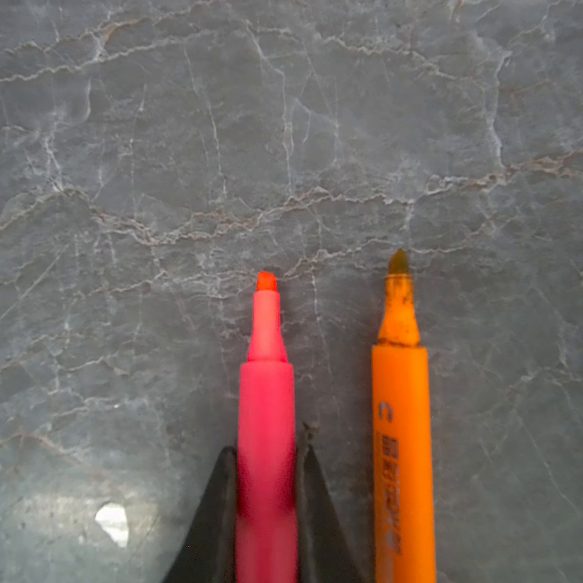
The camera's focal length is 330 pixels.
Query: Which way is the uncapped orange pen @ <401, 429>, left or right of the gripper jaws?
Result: right
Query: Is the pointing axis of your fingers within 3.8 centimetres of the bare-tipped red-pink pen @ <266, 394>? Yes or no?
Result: Yes.
